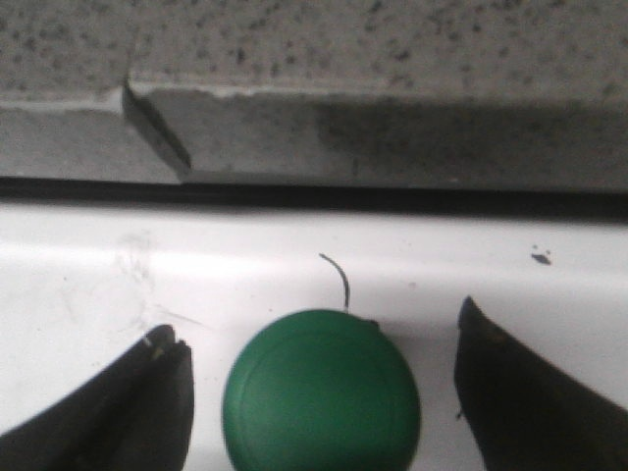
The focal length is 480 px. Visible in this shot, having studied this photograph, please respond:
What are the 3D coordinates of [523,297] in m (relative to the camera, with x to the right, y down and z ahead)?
(0.075, 0.026, 0.171)

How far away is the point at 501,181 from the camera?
0.421 ft

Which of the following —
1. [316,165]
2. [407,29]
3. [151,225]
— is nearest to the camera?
[407,29]

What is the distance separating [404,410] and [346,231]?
9.7 cm

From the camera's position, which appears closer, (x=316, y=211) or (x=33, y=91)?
(x=33, y=91)

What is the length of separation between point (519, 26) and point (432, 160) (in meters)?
0.035

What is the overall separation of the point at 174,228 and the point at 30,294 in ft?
0.193

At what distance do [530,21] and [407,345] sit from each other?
11.1 centimetres

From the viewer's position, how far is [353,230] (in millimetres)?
184

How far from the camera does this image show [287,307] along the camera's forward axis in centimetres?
17.6

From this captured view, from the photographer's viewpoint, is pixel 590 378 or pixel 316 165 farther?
pixel 590 378

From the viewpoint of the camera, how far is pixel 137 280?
18.4cm

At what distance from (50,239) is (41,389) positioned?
5.6cm

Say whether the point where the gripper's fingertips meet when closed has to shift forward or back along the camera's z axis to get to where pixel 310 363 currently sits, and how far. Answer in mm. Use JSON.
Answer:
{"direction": "back", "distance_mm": 19}

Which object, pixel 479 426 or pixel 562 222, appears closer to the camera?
pixel 479 426

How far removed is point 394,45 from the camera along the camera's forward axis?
96 mm

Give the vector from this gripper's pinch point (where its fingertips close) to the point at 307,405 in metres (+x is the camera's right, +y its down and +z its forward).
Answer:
(-0.004, 0.004, -0.021)

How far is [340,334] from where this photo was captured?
9.9 centimetres

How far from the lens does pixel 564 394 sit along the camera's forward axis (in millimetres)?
78

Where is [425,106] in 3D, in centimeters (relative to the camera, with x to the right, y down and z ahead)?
(2.2, -2.3, 9.4)

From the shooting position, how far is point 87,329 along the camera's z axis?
0.589 feet

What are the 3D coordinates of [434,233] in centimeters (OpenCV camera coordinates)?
(4.6, 0.3, 18.1)

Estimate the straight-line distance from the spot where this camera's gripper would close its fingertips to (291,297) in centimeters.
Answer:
6.2

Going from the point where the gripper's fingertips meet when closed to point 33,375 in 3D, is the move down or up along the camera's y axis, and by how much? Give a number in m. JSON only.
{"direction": "down", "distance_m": 0.023}

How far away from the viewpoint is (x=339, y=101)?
0.310 ft

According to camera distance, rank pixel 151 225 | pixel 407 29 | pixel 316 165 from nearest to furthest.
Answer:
pixel 407 29 → pixel 316 165 → pixel 151 225

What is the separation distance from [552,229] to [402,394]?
11.4 centimetres
